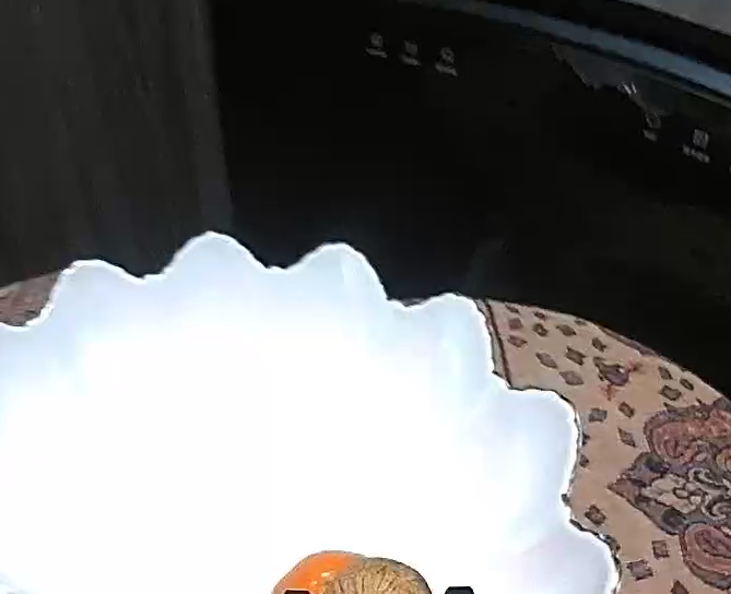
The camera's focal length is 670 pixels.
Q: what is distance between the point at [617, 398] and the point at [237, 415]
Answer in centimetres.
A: ~18.7 centimetres
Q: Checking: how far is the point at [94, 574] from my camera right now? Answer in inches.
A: ~9.4 inches
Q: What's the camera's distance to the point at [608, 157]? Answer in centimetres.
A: ~36.9 centimetres
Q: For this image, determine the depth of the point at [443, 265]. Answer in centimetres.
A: ~50.4 centimetres
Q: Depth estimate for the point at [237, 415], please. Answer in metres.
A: ~0.292 metres
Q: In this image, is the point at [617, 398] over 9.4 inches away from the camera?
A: Yes
